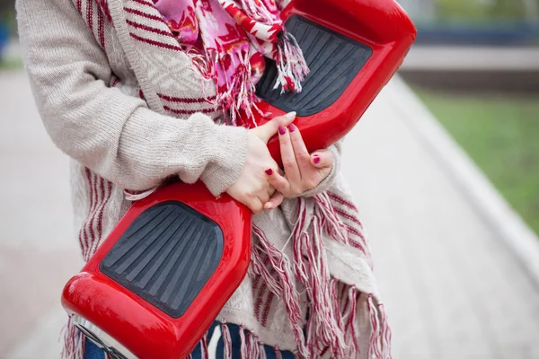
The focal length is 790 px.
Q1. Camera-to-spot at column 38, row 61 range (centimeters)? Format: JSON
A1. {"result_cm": 102.0}

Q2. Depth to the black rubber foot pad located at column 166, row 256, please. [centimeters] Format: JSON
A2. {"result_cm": 103.4}

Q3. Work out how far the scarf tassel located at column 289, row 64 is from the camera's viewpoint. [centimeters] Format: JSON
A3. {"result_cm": 108.7}

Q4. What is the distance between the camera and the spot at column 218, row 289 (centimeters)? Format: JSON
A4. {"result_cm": 100.5}

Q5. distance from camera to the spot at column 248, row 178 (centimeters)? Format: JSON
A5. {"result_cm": 104.5}

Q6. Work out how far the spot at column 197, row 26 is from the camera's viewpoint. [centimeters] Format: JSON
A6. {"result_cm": 105.3}

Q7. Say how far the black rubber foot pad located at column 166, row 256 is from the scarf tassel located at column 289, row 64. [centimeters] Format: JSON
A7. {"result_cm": 30.9}

